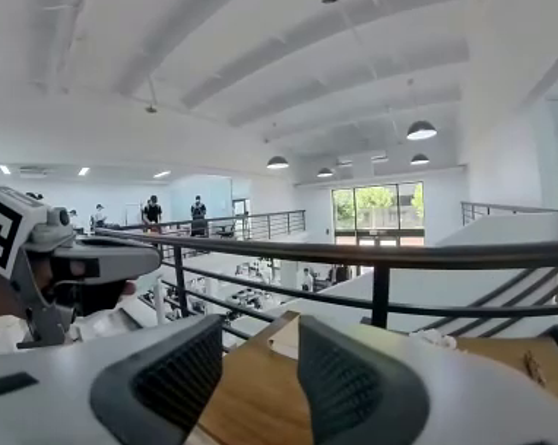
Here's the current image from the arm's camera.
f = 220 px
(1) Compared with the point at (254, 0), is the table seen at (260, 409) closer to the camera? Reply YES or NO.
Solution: YES
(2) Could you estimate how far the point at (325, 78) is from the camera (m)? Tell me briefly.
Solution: Seen from the camera, the point at (325, 78) lies at a depth of 3.994 meters.
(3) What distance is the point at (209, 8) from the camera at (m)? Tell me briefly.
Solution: Relative to the camera, the point at (209, 8) sits at a depth of 1.833 meters.
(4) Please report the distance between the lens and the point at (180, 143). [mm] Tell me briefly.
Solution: Looking through the camera, the point at (180, 143) is about 4576 millimeters away.
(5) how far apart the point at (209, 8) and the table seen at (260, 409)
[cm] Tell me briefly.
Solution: Straight-line distance, the point at (209, 8) to the table seen at (260, 409): 335.7 centimeters.
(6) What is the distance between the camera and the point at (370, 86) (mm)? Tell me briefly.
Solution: The range from the camera to the point at (370, 86) is 4118 millimeters.
